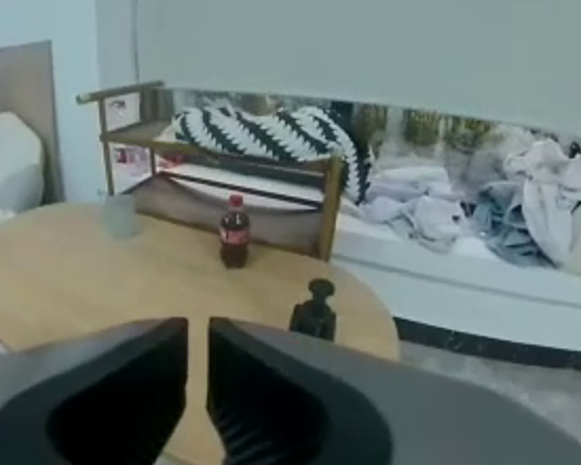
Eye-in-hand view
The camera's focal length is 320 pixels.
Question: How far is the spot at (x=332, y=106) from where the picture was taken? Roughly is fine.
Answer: roughly 112 cm

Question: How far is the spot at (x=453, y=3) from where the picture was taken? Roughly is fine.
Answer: roughly 82 cm

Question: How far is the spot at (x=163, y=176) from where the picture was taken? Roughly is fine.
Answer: roughly 112 cm

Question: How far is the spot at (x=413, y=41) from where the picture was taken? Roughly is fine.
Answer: roughly 91 cm

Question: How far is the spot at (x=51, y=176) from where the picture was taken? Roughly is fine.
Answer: roughly 133 cm

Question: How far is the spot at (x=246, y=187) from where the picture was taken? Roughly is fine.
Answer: roughly 116 cm

